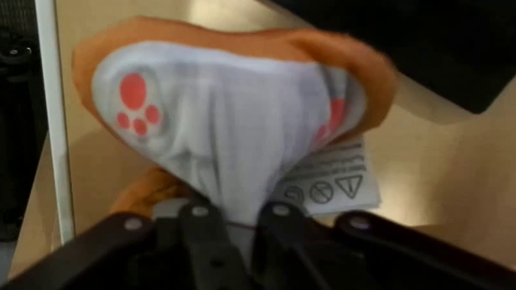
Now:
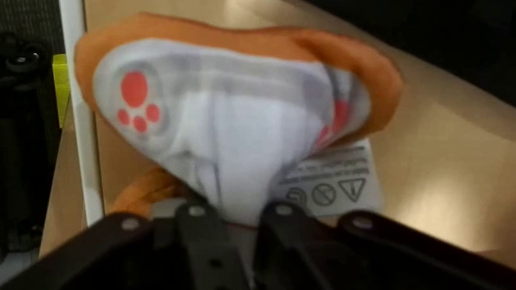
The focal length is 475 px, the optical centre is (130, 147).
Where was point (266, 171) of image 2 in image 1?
moved
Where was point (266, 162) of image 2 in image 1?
moved
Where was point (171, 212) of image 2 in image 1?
on the gripper
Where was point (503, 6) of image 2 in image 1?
out of view
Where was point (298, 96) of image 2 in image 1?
moved
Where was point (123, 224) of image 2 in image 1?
on the gripper
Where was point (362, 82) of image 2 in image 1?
moved
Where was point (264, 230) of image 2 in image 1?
on the gripper
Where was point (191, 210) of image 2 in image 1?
on the gripper
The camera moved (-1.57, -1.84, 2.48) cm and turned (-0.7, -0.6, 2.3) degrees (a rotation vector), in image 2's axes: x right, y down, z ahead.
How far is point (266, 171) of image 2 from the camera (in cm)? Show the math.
Same point in image 1: it moved, so can't triangulate
Estimated depth: about 13.3 cm
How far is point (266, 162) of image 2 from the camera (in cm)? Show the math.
Same point in image 1: it moved, so can't triangulate
Estimated depth: about 13.3 cm
